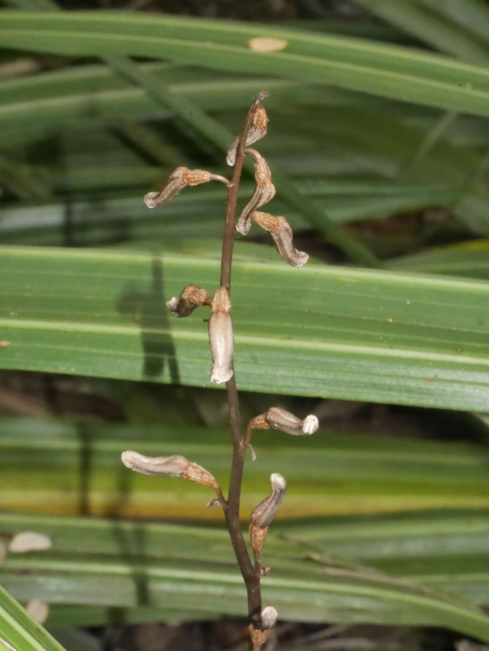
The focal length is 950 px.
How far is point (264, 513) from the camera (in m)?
0.201
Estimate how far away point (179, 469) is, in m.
0.202
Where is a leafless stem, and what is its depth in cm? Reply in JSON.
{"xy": [232, 389], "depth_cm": 19.4}
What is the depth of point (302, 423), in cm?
19.2
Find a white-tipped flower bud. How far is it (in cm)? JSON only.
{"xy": [168, 467], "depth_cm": 20.1}
